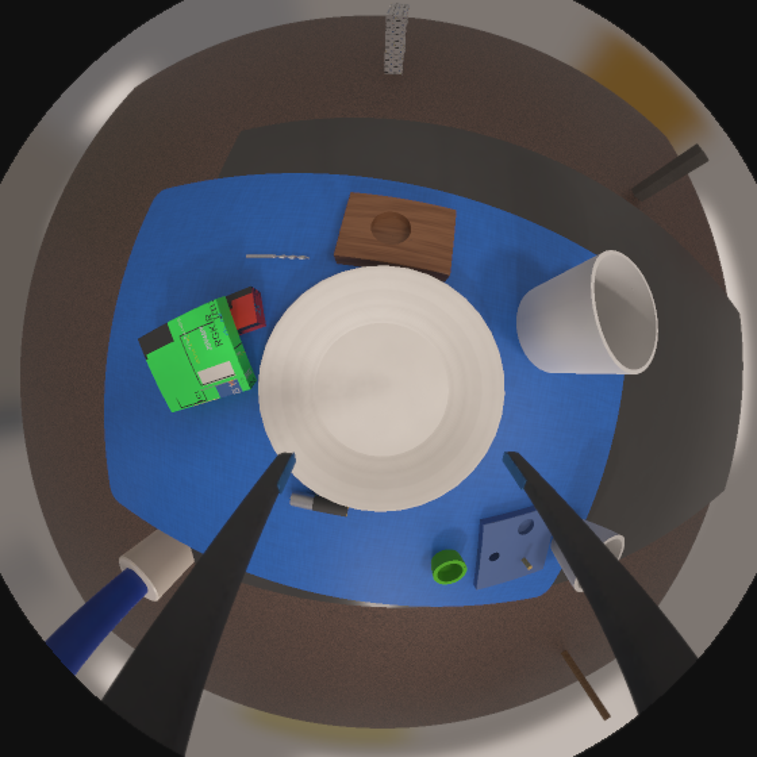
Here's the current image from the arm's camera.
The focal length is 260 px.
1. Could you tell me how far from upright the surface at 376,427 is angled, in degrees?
90
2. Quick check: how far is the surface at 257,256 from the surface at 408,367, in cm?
17
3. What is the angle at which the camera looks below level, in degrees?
88
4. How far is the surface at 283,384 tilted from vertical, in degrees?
60
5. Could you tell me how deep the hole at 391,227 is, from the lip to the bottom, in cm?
1
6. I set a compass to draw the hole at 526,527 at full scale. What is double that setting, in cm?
2
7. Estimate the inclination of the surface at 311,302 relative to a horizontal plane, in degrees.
29
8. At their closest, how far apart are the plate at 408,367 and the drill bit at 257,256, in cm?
4
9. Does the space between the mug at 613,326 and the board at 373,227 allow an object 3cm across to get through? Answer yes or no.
yes
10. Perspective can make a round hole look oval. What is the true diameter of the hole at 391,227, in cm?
3
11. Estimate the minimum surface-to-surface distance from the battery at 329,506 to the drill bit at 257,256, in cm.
20
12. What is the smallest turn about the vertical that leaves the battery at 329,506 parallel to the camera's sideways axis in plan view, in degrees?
9
